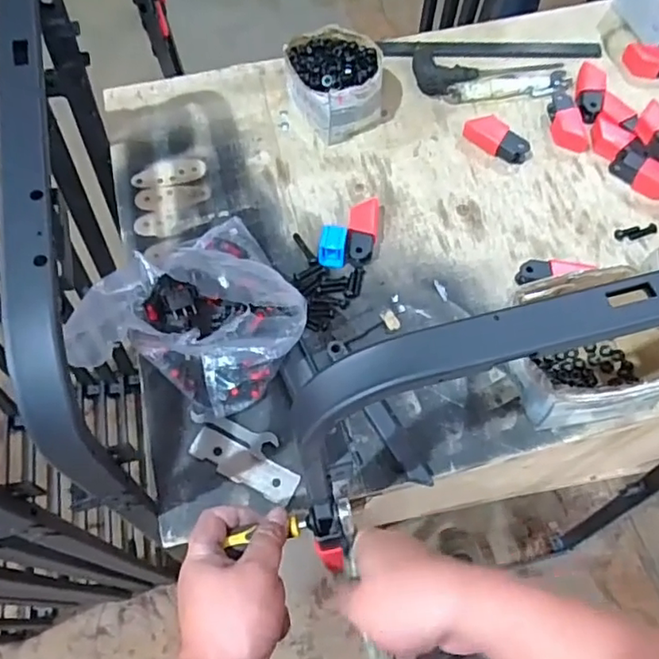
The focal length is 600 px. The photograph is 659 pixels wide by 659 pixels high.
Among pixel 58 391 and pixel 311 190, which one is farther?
pixel 311 190

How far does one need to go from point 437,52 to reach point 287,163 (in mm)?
314

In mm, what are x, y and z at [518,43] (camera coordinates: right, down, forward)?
(287, -434, 904)

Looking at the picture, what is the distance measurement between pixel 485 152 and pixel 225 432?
0.50 metres

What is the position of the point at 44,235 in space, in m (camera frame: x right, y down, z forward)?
(-0.179, -0.059, 0.374)

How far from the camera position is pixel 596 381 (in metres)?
0.65

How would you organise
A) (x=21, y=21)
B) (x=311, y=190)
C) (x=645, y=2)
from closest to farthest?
(x=21, y=21), (x=311, y=190), (x=645, y=2)

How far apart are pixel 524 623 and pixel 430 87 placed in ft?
2.33

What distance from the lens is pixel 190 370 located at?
2.058ft

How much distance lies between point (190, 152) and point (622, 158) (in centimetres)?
57.4

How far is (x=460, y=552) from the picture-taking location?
1.17m

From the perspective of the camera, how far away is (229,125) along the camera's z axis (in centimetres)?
81.7

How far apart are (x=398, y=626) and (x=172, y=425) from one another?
346mm

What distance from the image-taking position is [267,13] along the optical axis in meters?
2.17

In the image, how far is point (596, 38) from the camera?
915mm

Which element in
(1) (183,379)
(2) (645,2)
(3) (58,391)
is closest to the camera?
(3) (58,391)

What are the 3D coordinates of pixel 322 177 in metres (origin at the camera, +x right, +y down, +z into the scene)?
(-0.009, -0.199, 0.782)

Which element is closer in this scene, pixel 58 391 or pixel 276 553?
pixel 58 391

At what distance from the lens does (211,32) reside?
210.9 cm

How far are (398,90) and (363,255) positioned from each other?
0.30m

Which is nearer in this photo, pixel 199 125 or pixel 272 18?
pixel 199 125

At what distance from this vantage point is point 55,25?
0.63m

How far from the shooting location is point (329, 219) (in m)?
0.75
